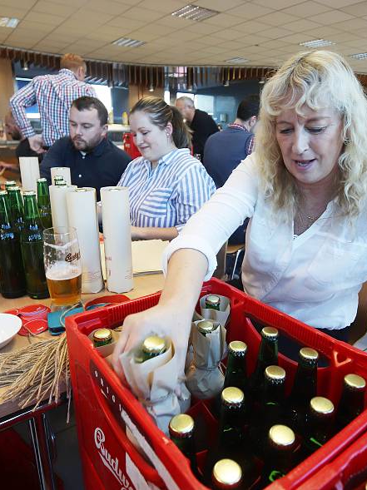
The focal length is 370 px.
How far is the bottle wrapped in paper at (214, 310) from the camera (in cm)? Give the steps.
Opposite edges: (223, 295), (223, 326)
True span ~ 6.3 cm
Span in the image = 326 - 295 = 31 px
Distance from the camera = focal length * true span / span in the image = 370 * 6.3 / 31 = 75.2 cm
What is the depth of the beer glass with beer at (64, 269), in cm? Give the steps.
Opposite edges: (55, 228), (63, 309)
True span ~ 21.1 cm
Span in the image = sqrt((63 - 55)**2 + (309 - 228)**2) = 81 px
Distance from the camera = focal length * true span / span in the image = 370 * 21.1 / 81 = 96.4 cm
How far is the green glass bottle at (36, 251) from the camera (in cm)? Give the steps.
Opposite edges: (28, 191), (37, 299)
True span ~ 30.3 cm
Span in the image = sqrt((37 - 28)**2 + (299 - 191)**2) = 108 px
Distance from the camera = focal length * true span / span in the image = 370 * 30.3 / 108 = 103.8 cm
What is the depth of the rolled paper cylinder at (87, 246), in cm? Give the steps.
Opposite edges: (79, 188), (90, 294)
True span ~ 30.0 cm
Span in the image = sqrt((90 - 79)**2 + (294 - 188)**2) = 107 px
Distance from the camera = focal length * true span / span in the image = 370 * 30.0 / 107 = 103.7 cm
